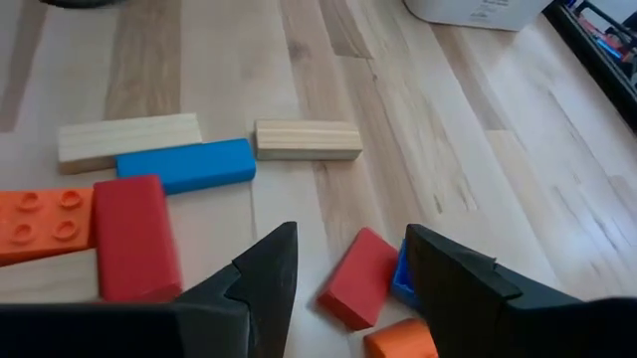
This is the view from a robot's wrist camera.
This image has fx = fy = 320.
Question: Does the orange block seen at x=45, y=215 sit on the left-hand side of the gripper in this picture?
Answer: Yes.

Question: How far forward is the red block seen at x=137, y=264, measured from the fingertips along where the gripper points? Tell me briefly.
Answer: 2.6 centimetres from the fingertips.

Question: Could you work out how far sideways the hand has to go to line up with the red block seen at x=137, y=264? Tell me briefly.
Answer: Looks like 9.4 centimetres to the left.

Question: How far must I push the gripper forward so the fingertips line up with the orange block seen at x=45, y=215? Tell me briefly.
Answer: Roughly 4.1 centimetres.

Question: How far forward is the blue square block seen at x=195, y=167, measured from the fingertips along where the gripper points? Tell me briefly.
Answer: Approximately 8.5 centimetres.

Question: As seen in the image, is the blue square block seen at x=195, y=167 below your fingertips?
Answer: No.

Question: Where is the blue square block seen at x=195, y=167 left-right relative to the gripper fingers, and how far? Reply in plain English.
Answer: Roughly 8.6 centimetres to the left for the blue square block seen at x=195, y=167.

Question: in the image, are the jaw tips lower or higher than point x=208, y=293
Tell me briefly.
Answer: The jaw tips are higher in the image.

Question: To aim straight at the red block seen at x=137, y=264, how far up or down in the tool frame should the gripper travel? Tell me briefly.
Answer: Jog 3.0 centimetres down.

